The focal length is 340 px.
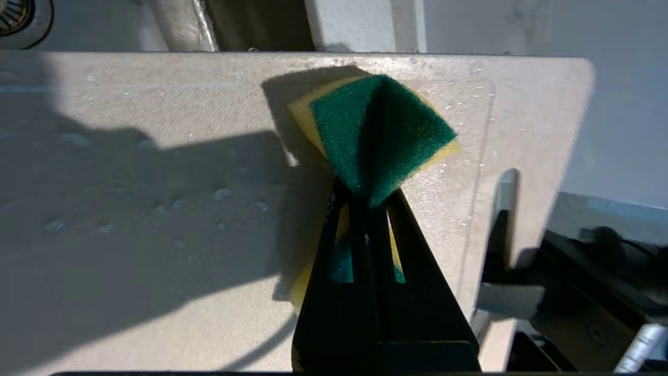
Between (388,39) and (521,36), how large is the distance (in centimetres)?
17.7

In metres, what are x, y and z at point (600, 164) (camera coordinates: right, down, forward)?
(0.361, -0.039, 0.458)

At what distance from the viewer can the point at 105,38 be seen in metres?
0.437

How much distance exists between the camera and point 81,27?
42.0 cm

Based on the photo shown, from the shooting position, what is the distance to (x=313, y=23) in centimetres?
39.5

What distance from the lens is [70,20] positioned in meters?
0.415

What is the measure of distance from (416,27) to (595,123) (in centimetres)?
27.2

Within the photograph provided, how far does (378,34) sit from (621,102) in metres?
0.320

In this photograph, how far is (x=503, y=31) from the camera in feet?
1.484

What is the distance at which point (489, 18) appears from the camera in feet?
1.489

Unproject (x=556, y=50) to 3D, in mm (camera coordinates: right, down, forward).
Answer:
(282, -182, 431)

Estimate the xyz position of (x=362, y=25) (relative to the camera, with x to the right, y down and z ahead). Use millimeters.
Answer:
(35, -221, 445)

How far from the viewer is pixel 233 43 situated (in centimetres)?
50.2

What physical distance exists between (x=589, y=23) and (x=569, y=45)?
29 millimetres

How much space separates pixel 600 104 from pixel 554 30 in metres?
0.112

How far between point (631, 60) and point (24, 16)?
701 millimetres

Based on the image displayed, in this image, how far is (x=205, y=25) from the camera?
1.665ft

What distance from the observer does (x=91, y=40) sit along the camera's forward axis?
427 millimetres
